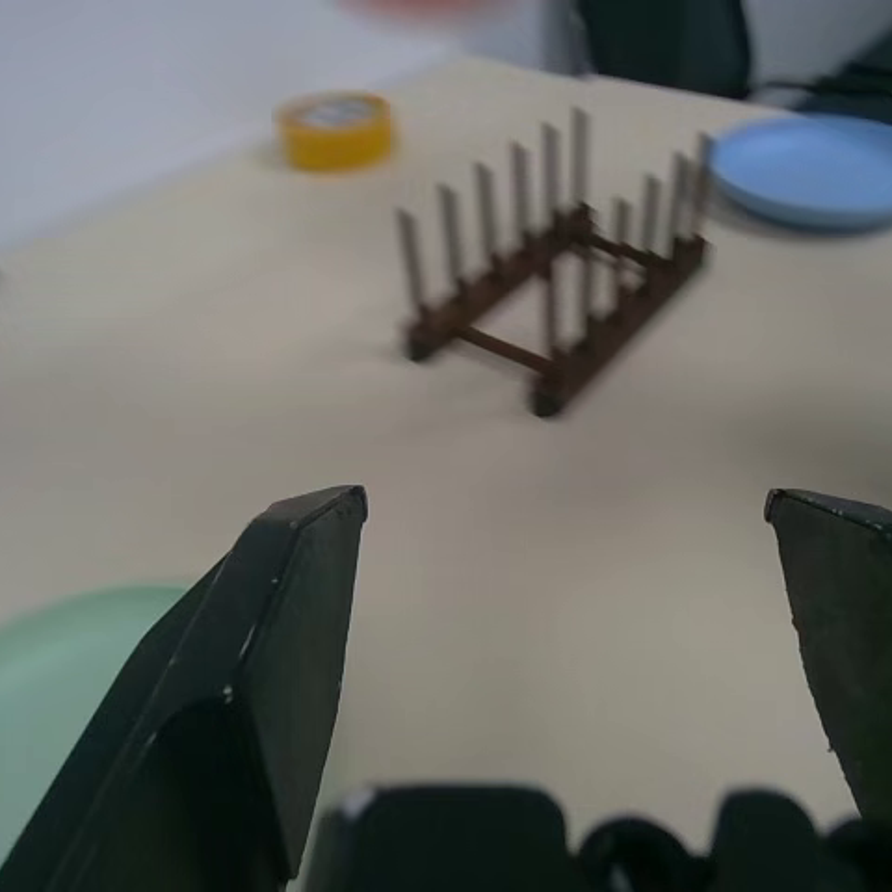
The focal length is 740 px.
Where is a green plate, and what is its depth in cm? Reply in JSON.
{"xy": [2, 710], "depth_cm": 29.0}
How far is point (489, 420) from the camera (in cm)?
39.4
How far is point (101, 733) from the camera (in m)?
0.060
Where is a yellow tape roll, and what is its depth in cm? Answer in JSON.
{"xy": [337, 131], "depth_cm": 61.2}
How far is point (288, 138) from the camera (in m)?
0.631
